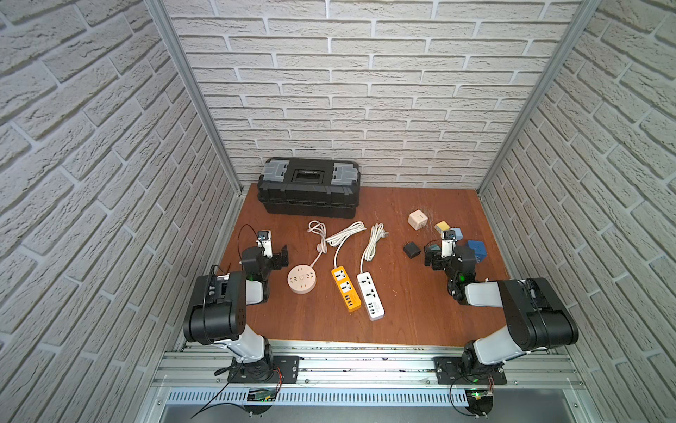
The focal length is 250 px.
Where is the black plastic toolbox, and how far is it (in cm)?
(306, 188), 100.0 cm
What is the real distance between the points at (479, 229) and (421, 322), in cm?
49.2
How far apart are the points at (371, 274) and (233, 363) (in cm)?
51.3
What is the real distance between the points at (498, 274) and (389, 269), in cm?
41.1
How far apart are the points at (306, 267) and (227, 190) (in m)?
0.566
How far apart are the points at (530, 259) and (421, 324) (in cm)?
48.0
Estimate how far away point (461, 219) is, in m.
1.125
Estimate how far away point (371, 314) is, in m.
0.837
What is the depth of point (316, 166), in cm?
106.7
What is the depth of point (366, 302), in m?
0.861
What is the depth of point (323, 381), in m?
0.746
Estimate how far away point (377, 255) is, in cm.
99.0
